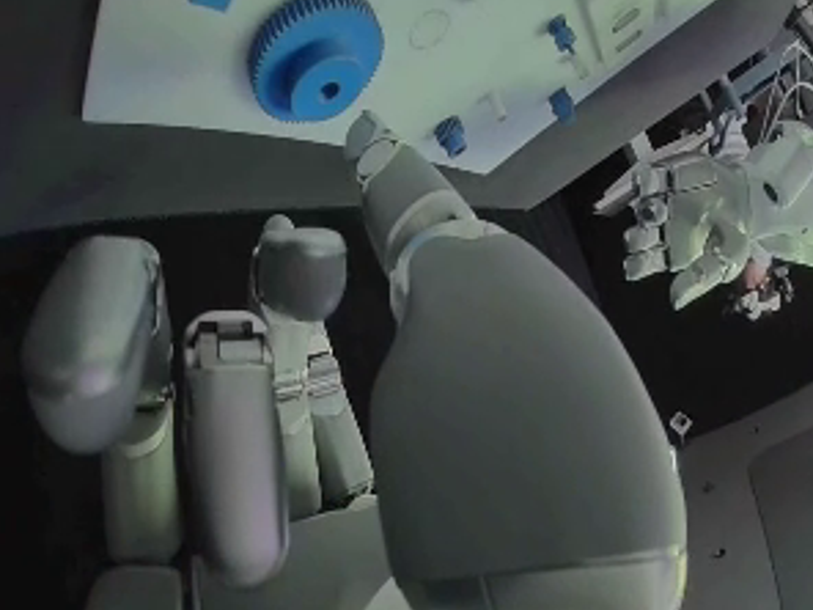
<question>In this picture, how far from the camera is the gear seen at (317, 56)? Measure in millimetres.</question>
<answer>Relative to the camera, the gear seen at (317, 56) sits at a depth of 131 millimetres.</answer>
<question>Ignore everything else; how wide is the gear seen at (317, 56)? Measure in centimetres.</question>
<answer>The real-world width of the gear seen at (317, 56) is close to 5.6 centimetres.</answer>
